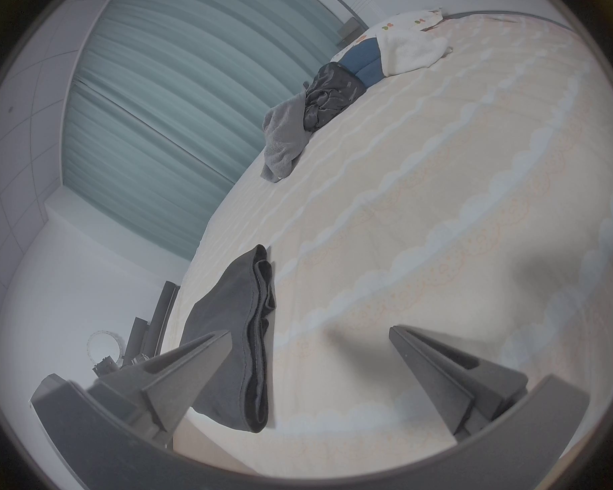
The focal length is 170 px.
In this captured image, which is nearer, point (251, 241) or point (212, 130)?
point (251, 241)

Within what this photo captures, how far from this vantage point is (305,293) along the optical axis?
15.8 cm

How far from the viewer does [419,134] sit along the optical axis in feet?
0.459

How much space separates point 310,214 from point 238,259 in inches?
5.10

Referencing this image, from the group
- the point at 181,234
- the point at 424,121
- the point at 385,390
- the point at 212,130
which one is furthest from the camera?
the point at 181,234

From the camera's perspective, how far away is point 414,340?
0.066m

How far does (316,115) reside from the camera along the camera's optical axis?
0.360m

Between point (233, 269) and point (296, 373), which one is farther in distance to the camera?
point (233, 269)

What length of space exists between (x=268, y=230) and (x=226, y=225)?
1.459 ft

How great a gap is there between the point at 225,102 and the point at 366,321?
5.686 feet

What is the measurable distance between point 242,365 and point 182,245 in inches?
104.51

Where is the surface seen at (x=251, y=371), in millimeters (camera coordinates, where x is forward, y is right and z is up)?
(135, -51, -118)

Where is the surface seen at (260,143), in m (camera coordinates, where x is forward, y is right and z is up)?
(1.393, -0.410, 0.906)

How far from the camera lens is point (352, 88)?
305 millimetres

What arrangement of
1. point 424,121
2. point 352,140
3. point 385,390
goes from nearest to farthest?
point 385,390 → point 424,121 → point 352,140

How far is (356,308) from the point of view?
114 mm

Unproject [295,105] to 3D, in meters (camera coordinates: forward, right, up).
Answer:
(0.353, -0.027, 0.340)

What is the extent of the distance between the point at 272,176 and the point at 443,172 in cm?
37.2

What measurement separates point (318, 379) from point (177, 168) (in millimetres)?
2071

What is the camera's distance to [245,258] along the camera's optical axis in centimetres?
24.0

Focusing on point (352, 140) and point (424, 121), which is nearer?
point (424, 121)

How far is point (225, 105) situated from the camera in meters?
1.115

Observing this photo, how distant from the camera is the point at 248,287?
0.207 metres
